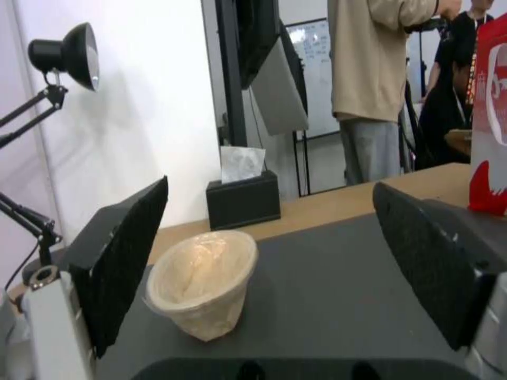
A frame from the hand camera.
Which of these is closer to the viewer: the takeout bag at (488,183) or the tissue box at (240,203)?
The takeout bag
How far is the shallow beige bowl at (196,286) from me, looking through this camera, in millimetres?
Roughly 401 millimetres
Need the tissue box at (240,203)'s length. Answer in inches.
Roughly 7.7 inches
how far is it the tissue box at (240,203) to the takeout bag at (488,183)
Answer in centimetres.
Roughly 54.3 centimetres
